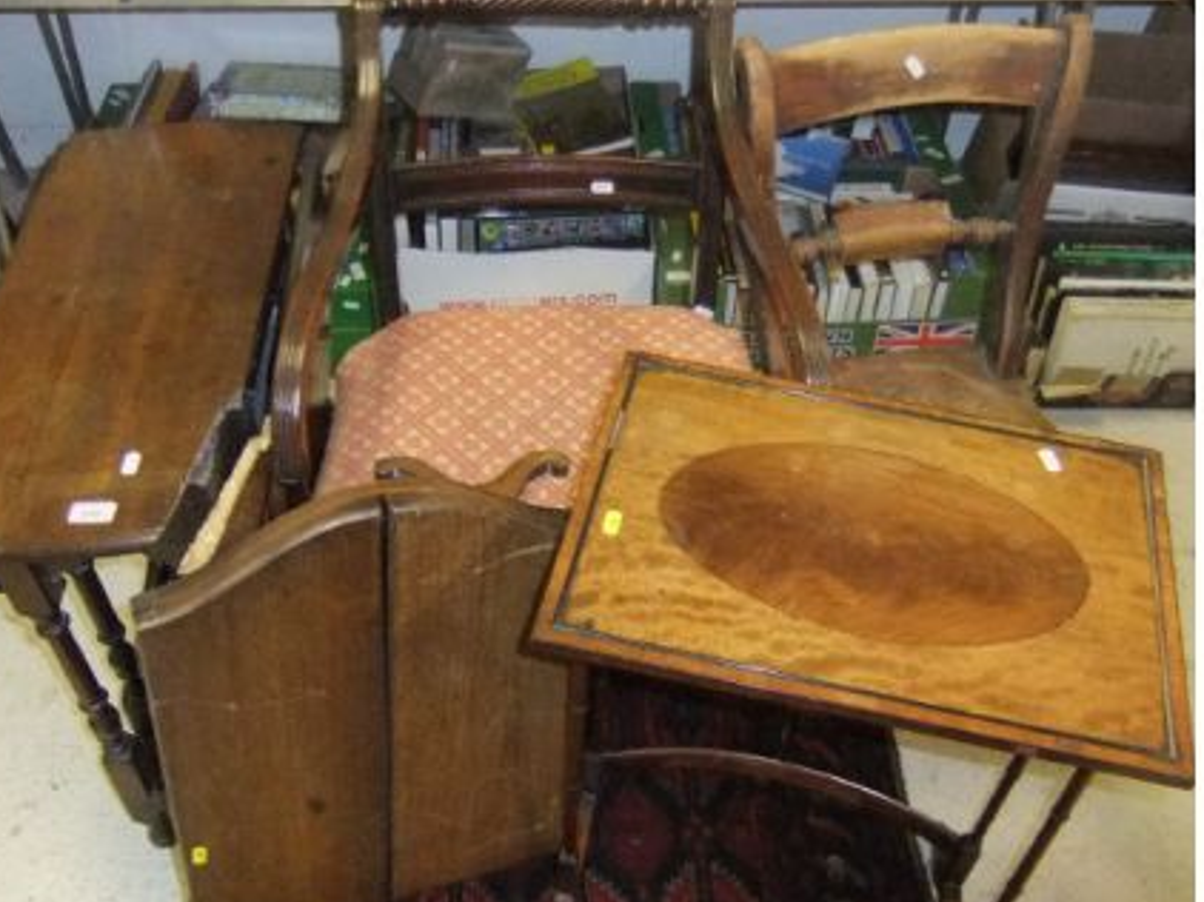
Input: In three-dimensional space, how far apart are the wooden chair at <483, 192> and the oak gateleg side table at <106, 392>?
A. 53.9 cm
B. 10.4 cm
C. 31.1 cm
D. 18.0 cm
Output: A
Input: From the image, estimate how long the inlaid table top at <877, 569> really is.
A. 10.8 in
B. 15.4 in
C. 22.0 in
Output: C
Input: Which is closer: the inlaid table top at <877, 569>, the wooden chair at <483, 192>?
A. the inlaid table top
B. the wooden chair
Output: A
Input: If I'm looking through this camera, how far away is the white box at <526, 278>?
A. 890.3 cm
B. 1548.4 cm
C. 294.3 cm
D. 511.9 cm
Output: C
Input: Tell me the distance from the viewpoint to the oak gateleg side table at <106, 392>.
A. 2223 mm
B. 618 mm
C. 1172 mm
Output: A
